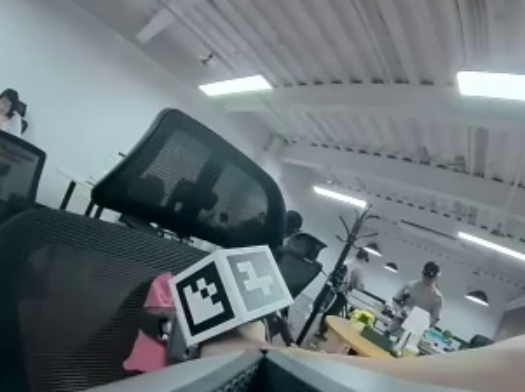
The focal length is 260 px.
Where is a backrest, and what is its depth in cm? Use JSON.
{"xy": [217, 197], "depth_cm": 43.6}
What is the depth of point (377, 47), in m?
1.86
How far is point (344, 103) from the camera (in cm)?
252.5
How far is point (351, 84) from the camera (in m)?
2.49
